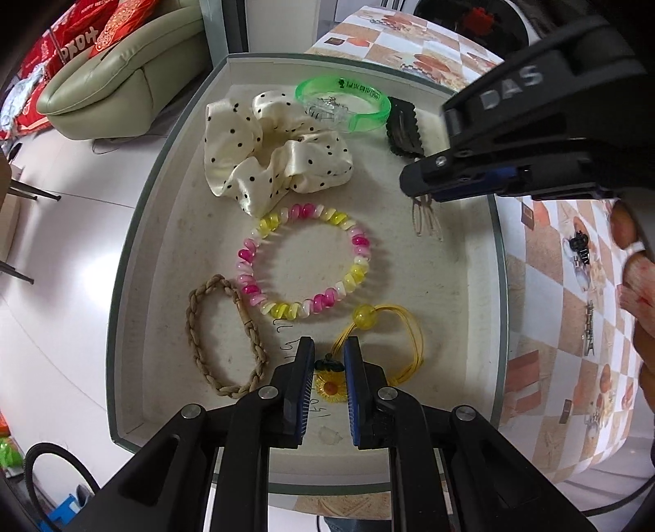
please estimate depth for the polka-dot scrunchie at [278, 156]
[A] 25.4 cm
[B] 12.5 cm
B
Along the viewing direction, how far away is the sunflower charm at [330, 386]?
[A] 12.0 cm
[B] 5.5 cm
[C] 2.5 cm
A
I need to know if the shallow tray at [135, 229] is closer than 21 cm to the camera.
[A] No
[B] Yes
B
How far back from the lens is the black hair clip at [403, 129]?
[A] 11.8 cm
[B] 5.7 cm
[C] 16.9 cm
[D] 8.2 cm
C
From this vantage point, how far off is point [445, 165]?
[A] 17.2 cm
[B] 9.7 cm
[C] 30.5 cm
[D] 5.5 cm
B
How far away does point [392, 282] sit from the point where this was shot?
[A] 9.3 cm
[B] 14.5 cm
B
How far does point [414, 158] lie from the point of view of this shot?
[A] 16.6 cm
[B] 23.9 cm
A
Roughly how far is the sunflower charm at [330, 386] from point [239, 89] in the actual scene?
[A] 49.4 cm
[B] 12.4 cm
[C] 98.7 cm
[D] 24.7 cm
D
